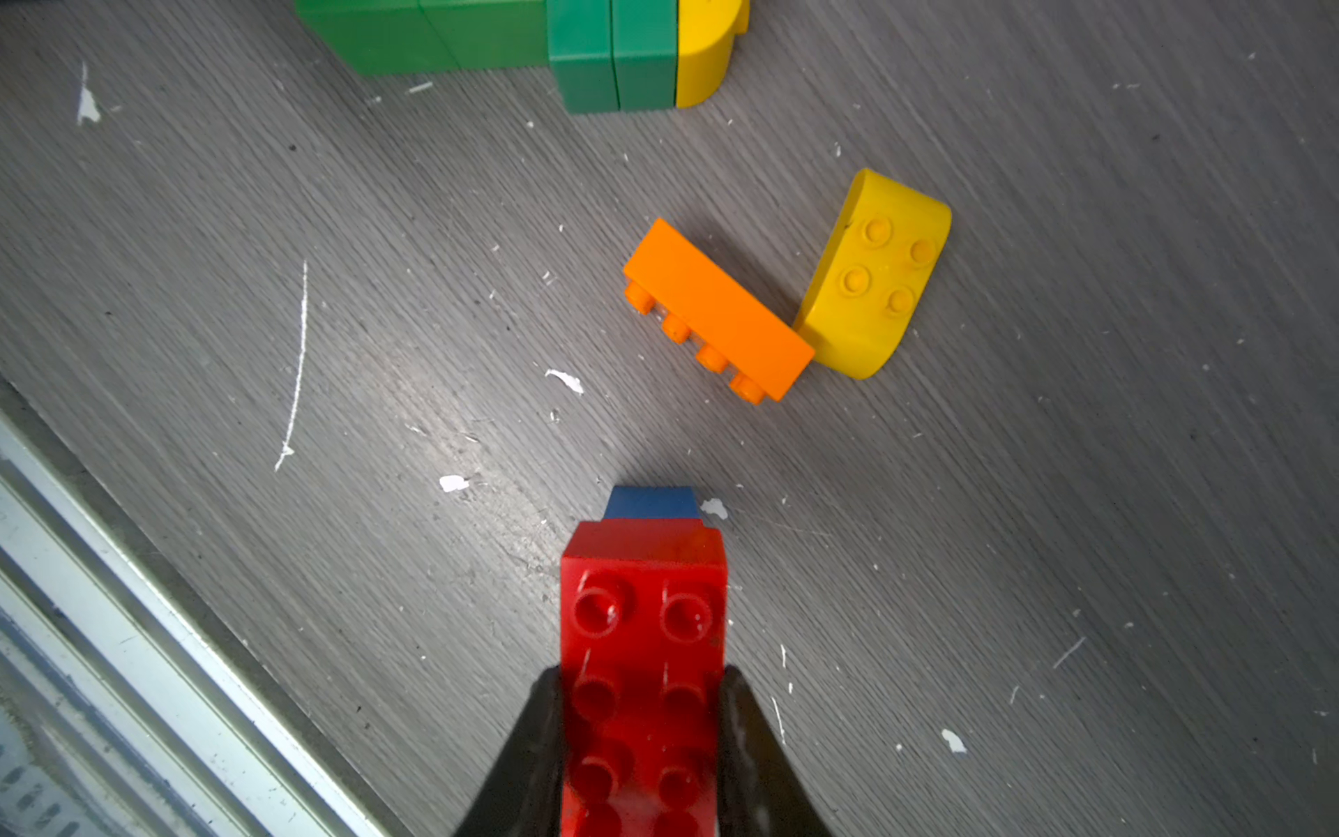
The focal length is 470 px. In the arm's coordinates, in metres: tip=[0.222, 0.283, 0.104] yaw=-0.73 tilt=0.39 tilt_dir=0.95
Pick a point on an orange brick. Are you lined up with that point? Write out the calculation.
Orange brick: at (746, 338)
Going straight down, the gripper lands at: (649, 689)
Offset right in the picture ≈ 0.027 m
Offset up in the picture ≈ 0.071 m
Picture right, in the arm's axes = (cos(yaw), sin(yaw)) = (cos(-0.73), sin(-0.73)) = (0.745, -0.667)
Picture up, in the arm's axes = (-sin(yaw), cos(yaw)) = (0.667, 0.745)
Move = offset right × picture right + offset up × picture up = 0.027 × (0.745, -0.667) + 0.071 × (0.667, 0.745) = (0.067, 0.035) m
Target = tip + move = (0.222, 0.283) + (0.067, 0.035) = (0.289, 0.318) m
Distance to move = √(0.067² + 0.035²) = 0.076 m
Lined up (within 0.02 m)? 0.076 ≥ 0.02, so no
